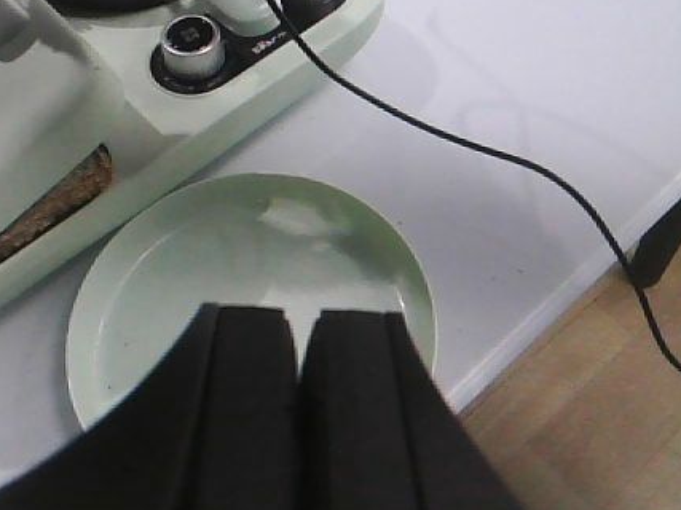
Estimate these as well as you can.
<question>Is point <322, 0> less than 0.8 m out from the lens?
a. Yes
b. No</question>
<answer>a.</answer>
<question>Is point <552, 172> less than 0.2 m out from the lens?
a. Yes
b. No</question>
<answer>b.</answer>
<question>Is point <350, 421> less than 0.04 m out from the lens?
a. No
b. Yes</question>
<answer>a.</answer>
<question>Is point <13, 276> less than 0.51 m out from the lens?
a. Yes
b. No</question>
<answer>a.</answer>
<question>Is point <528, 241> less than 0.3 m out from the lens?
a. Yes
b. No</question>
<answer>b.</answer>
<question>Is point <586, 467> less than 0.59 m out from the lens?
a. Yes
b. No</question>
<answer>b.</answer>
